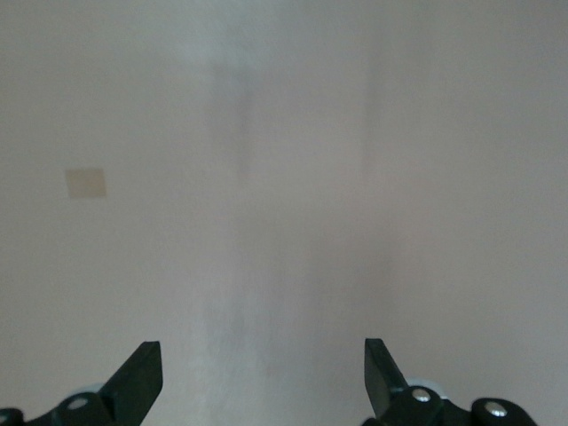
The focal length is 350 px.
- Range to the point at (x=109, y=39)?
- 25 cm
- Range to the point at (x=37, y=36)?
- 25 cm
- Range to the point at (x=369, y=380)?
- 14 cm
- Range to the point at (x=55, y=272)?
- 28 cm
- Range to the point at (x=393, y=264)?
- 30 cm
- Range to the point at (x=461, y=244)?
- 30 cm
